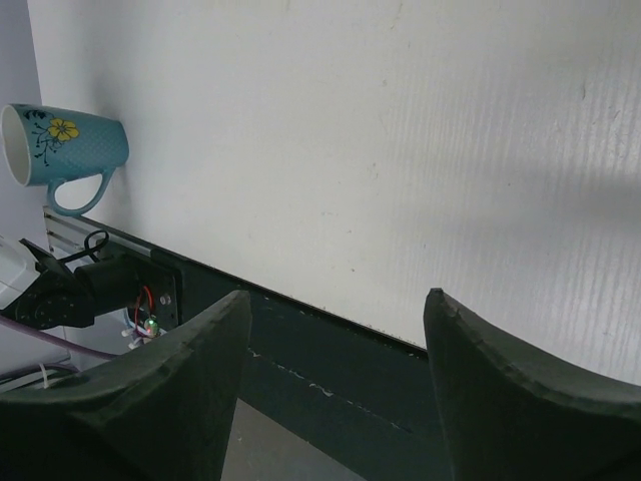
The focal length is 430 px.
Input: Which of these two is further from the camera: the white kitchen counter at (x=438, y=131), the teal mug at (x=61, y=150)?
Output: The teal mug.
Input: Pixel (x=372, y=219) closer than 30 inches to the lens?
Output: Yes.
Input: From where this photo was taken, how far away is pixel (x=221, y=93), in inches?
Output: Approx. 15.1 inches.
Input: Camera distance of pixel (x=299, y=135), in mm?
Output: Approx. 332 millimeters.
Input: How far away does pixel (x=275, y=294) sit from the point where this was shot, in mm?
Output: Approx. 395 millimeters.
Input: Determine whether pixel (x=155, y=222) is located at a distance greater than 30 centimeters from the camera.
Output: Yes.
